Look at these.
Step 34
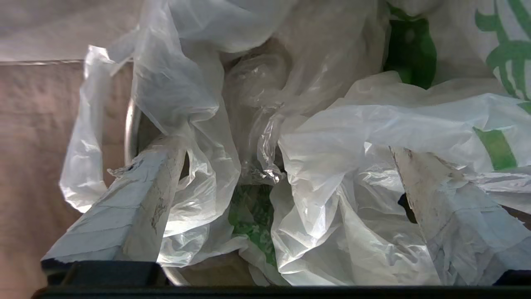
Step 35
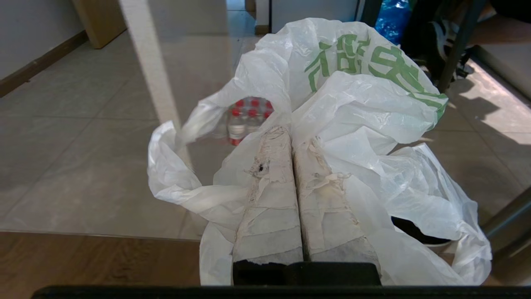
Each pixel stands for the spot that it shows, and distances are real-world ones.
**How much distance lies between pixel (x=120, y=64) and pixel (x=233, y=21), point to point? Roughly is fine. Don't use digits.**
One hundred five centimetres.

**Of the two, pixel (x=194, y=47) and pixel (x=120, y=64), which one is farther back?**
Pixel (x=120, y=64).

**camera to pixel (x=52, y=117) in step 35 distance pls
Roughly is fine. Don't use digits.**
One hundred thirty-one centimetres.

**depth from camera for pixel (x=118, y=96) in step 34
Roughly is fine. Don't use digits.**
Forty-one centimetres.

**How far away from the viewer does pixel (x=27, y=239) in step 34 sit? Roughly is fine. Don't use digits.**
Fifty-one centimetres.

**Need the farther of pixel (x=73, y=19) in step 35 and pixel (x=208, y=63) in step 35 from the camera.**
Pixel (x=73, y=19) in step 35.

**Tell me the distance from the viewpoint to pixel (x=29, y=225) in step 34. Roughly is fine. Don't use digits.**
Fifty centimetres.

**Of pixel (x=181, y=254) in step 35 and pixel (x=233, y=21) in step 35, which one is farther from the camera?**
Pixel (x=233, y=21) in step 35.

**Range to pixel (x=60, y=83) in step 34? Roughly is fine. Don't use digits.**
Forty-one centimetres.

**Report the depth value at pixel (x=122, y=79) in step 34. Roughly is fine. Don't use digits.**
Forty centimetres.

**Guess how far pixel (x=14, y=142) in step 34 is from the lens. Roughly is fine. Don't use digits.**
Forty-four centimetres.

